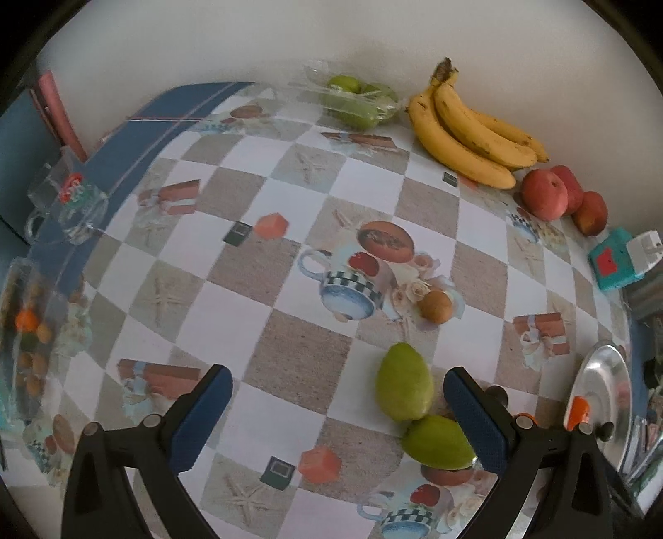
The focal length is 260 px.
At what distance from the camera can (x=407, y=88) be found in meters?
0.286

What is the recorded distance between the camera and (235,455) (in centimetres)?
14.6

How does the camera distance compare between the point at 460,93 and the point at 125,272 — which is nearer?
the point at 125,272

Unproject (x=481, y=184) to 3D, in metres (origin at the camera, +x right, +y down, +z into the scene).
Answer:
(0.183, -0.136, 0.262)

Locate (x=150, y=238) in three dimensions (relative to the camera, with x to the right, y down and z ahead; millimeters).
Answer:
(-188, -55, 204)

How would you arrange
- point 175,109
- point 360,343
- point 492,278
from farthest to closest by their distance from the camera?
point 175,109
point 492,278
point 360,343

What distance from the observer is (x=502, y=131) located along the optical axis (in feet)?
0.757

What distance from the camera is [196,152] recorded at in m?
0.245

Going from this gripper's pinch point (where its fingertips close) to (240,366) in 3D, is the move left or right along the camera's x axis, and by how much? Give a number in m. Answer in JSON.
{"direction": "left", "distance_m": 0.070}

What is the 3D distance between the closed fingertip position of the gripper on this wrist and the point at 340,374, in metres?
0.051

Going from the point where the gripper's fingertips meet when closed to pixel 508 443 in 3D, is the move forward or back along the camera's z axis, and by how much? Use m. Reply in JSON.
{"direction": "back", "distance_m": 0.076}

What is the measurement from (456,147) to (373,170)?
0.359 feet

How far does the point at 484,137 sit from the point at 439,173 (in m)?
0.076

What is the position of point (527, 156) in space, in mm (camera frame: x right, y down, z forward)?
(239, -170, 217)

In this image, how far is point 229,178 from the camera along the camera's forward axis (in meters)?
0.233

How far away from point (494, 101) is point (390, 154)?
215 millimetres

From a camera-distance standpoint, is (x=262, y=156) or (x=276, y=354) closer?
(x=276, y=354)

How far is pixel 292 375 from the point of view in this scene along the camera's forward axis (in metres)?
0.173

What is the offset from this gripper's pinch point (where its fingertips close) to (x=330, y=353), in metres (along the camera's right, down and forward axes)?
(-0.003, 0.010, 0.050)

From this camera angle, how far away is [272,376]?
0.171 meters

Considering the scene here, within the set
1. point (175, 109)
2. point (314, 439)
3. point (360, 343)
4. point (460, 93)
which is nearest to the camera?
point (314, 439)

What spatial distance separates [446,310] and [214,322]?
178 mm

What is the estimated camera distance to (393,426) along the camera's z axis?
0.164 m

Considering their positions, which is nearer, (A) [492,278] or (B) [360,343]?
(B) [360,343]

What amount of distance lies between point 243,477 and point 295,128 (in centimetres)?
36.7

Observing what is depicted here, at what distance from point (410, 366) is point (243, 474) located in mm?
143

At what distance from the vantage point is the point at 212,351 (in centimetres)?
17.3
